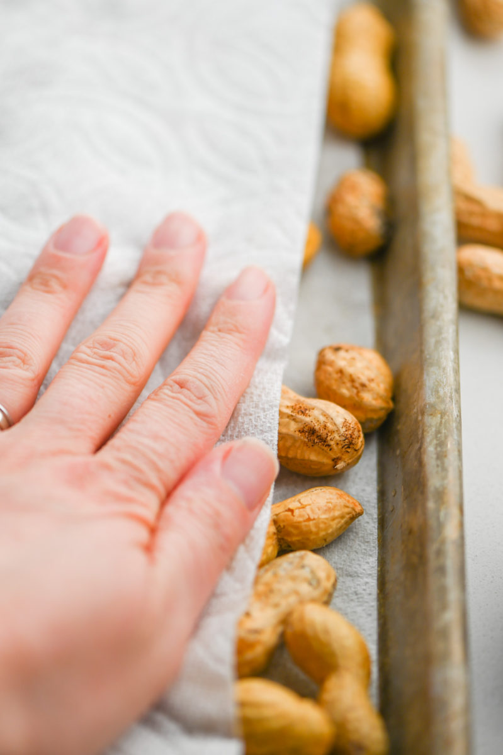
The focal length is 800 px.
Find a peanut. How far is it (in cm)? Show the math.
Location: (362, 73)
Edge pixels: (359, 138), (363, 2)
Size in the image = √((363 - 359)² + (138 - 2)²) = 136 px
Real size ≈ 3.8 cm
Distance = focal length × real size / size in the image = 800 × 3.8 / 136 = 22.4 cm
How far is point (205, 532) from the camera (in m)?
0.127
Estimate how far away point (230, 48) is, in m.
0.216
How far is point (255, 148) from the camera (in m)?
0.200
